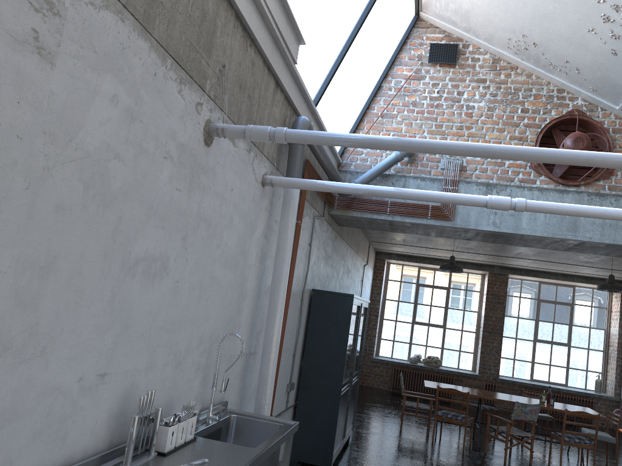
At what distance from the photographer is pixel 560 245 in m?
7.71

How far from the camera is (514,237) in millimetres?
7607

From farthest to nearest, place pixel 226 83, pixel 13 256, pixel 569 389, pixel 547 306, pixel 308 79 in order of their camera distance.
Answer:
pixel 547 306 → pixel 569 389 → pixel 308 79 → pixel 226 83 → pixel 13 256

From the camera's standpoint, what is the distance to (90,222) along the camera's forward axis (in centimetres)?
239

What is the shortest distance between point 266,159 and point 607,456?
29.8 ft

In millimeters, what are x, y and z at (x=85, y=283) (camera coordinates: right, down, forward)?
(-1007, 227, 2409)

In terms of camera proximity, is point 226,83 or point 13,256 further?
point 226,83

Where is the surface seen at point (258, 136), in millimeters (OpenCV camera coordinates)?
(-330, -605, 3386)

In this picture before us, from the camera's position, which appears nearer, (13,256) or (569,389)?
(13,256)

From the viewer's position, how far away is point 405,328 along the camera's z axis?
53.3 ft

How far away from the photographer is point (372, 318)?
15.7 m

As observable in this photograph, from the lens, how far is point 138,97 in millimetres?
2656

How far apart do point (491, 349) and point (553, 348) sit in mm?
1945

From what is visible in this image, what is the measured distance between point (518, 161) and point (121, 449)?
21.3 feet

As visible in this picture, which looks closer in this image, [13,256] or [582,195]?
[13,256]

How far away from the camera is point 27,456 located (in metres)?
2.16

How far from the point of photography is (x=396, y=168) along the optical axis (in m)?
7.85

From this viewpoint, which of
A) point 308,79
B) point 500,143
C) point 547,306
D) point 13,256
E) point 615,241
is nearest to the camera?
point 13,256

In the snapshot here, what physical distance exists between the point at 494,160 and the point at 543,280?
29.3ft

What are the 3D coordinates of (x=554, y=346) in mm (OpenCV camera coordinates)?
(6950, 3228, 15350)

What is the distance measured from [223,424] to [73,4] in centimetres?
303

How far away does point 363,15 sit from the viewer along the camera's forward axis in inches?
242

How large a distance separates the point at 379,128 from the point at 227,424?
5.18 metres
